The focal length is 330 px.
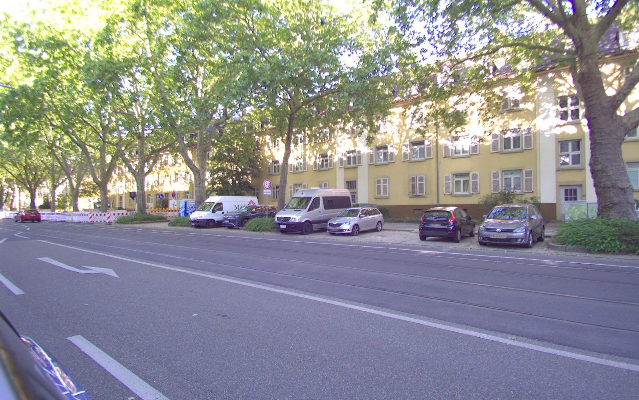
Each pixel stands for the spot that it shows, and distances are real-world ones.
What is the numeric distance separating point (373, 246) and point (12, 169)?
262 feet

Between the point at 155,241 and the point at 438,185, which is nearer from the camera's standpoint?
the point at 155,241

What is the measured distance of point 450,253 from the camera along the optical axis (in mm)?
10110

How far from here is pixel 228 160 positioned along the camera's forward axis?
37.1 metres

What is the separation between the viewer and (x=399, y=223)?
82.1 ft

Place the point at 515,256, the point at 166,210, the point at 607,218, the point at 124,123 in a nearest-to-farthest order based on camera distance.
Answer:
the point at 515,256
the point at 607,218
the point at 124,123
the point at 166,210

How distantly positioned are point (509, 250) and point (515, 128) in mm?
15739

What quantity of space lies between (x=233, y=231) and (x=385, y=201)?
558 inches

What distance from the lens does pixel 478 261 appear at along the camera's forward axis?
8472mm

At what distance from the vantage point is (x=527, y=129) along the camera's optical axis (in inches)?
915

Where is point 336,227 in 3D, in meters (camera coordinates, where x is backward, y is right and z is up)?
(-17.42, 1.15, -1.48)

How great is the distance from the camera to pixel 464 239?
49.8 ft

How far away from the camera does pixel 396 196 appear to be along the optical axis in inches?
1155

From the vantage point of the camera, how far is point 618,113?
11776mm

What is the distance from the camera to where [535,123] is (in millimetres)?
22954

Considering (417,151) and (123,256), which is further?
(417,151)

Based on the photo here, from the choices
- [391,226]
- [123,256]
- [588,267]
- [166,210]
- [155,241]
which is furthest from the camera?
[166,210]

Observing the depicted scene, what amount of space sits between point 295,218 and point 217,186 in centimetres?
2188

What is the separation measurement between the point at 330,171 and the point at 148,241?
70.7 feet

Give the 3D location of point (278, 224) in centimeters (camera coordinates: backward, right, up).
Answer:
(-1840, -198, -136)

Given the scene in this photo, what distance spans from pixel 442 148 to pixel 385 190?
5965 mm

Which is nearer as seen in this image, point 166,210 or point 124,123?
point 124,123

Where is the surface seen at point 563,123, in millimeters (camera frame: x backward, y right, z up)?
(-21861, 16367, 4798)
